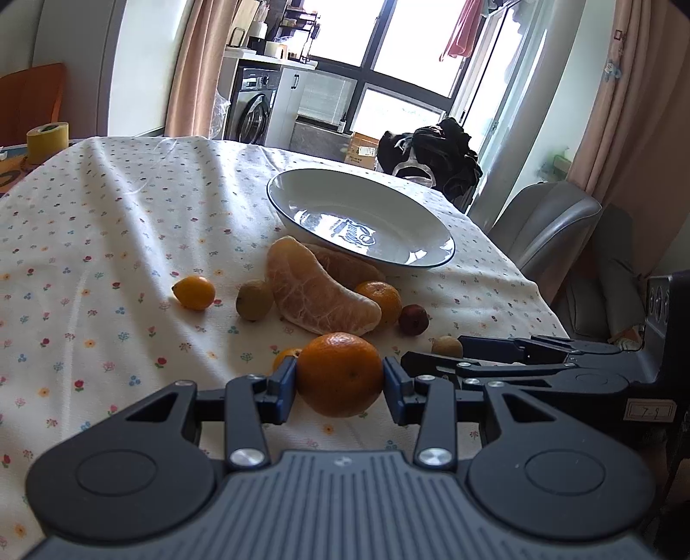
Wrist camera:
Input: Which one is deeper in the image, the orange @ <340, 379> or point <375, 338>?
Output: point <375, 338>
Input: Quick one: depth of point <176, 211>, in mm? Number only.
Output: 297
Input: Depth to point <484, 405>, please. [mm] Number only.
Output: 88
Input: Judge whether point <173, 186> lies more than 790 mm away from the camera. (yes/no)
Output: no
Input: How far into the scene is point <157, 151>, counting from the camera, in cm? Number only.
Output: 40.9
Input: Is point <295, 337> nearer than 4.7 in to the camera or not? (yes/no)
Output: no
